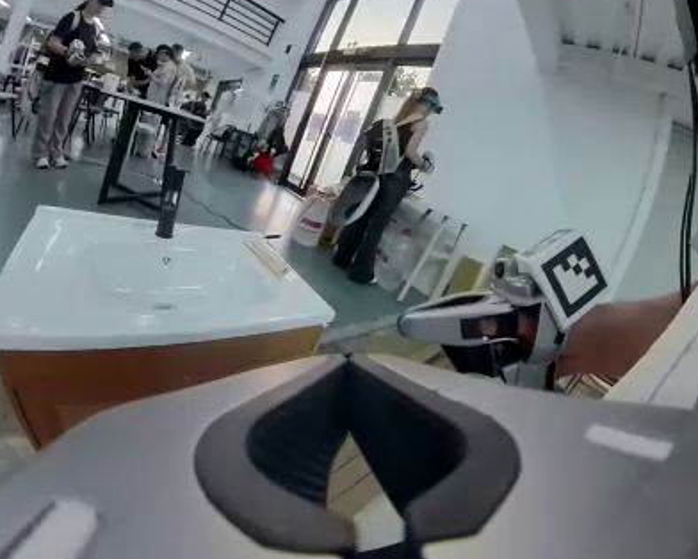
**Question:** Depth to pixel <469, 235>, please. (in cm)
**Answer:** 231

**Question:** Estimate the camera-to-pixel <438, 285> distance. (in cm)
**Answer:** 232

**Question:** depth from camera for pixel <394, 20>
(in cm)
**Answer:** 293

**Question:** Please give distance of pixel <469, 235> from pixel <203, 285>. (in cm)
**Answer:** 229

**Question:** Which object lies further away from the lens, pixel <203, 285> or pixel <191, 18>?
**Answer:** pixel <191, 18>

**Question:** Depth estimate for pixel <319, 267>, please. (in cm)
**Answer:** 207

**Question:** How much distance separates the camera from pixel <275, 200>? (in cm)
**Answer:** 337

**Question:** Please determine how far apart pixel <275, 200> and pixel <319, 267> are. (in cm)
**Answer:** 177

